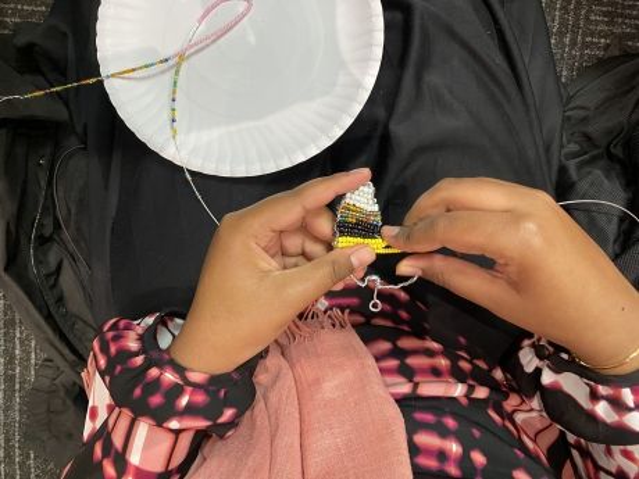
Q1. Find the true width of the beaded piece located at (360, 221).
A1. The beaded piece located at (360, 221) measures 3.0 centimeters across.

